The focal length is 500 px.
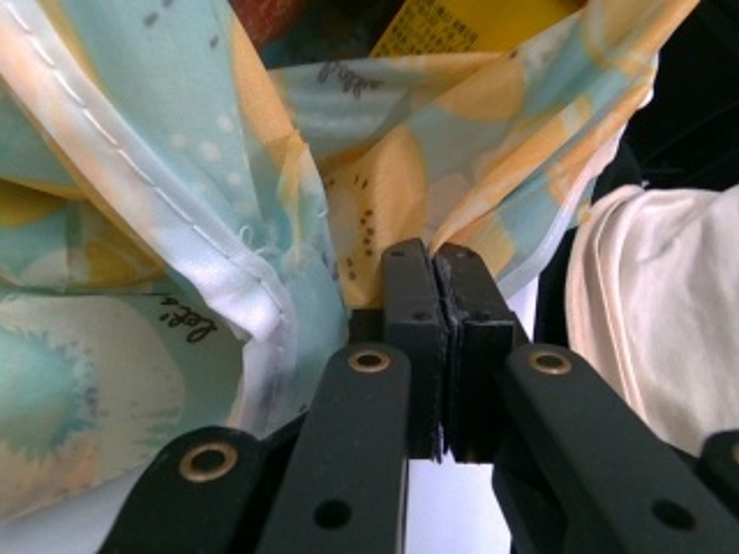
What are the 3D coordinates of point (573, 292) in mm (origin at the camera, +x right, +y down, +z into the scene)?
(98, 7, 238)

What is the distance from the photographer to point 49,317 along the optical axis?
79 mm

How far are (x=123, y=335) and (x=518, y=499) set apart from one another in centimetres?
6.8

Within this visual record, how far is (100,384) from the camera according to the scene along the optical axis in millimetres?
80

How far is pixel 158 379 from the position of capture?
0.285ft

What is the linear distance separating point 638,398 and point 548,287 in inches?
2.76

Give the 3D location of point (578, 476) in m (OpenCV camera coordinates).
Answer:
(0.022, 0.021, 0.052)

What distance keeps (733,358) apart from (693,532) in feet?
0.599

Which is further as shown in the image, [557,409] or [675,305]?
[675,305]

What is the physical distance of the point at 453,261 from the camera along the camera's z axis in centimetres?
10.7

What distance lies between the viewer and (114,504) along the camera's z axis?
9.5 centimetres

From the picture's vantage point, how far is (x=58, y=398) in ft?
0.245

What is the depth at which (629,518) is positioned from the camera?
0.047m

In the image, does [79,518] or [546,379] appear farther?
[79,518]

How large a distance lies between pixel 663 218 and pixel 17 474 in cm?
29.7

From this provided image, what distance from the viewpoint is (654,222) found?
266mm

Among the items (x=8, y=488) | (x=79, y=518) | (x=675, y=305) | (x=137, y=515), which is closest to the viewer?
(x=137, y=515)

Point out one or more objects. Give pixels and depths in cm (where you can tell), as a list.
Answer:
- cream garment (719, 301): 21.1 cm
- fabric (118, 231)
